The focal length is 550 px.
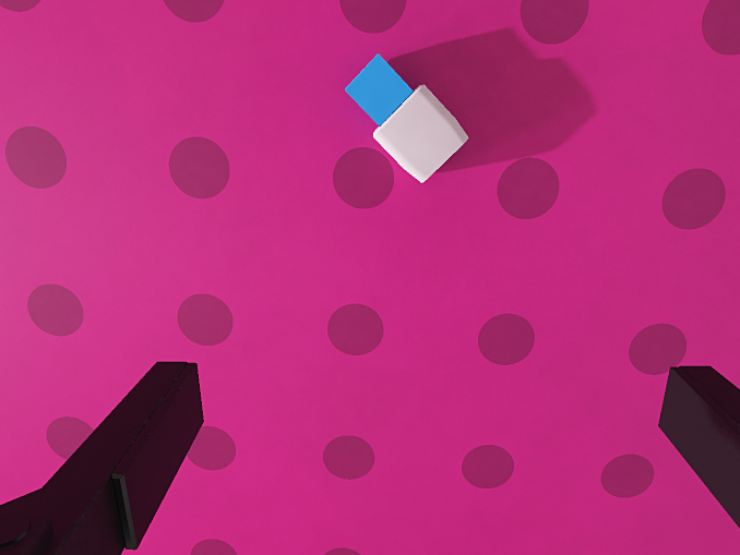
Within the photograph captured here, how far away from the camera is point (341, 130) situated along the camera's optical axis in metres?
0.161

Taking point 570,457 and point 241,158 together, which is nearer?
point 241,158

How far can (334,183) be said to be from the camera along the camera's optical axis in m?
0.166

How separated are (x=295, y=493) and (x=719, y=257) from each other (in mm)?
162

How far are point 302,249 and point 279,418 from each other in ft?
0.201

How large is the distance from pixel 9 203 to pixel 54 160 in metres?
0.021

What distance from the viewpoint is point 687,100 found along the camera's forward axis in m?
0.155

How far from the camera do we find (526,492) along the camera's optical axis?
19.8 cm

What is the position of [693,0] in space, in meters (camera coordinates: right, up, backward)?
(0.087, 0.074, -0.148)

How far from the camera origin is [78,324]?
0.183 m

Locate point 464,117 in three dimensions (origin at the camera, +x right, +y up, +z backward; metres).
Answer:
(0.027, 0.046, -0.159)

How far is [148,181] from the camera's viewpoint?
0.551 ft

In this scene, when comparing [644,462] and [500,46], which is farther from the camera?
[644,462]

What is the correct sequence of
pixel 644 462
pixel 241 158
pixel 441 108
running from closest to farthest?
pixel 441 108, pixel 241 158, pixel 644 462

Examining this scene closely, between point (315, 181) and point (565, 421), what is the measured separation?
116 mm

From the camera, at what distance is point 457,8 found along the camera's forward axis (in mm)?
150

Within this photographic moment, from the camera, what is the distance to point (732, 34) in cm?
15.0
